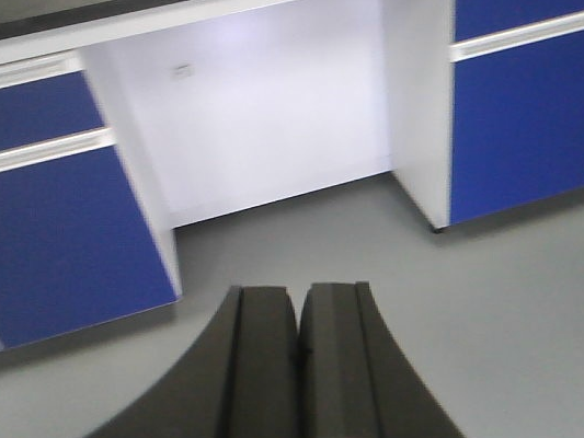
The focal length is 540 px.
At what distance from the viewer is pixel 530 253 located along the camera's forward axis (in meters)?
1.291

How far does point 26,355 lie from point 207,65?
80.1 centimetres

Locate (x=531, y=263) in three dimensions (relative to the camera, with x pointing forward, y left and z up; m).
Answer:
(1.270, -0.559, -0.103)

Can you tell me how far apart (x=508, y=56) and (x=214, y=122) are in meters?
0.697

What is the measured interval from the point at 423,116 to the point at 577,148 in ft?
1.207

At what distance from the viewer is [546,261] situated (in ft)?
4.153

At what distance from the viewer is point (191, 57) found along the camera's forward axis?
123.8 centimetres

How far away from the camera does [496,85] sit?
1086 millimetres

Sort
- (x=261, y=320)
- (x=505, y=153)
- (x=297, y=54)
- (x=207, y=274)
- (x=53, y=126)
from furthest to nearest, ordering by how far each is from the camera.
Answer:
(x=207, y=274) > (x=297, y=54) > (x=505, y=153) > (x=53, y=126) > (x=261, y=320)

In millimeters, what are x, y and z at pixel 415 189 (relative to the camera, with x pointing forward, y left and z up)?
(1425, -328, 77)

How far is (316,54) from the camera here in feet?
4.292

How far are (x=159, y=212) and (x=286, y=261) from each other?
1.132 feet

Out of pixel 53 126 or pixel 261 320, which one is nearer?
pixel 261 320

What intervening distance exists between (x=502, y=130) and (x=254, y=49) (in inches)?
23.32

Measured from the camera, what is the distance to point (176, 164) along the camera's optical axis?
4.587 ft

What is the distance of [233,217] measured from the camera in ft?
5.125

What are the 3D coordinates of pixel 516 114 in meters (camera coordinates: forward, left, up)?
(1.142, -0.479, 0.224)

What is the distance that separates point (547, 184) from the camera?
129.3cm

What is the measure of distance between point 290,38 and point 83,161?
57.9 centimetres

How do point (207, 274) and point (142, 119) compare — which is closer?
point (142, 119)

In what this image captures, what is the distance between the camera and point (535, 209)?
1.398 metres

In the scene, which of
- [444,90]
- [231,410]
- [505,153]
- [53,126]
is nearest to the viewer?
[231,410]

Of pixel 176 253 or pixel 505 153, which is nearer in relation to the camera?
pixel 505 153
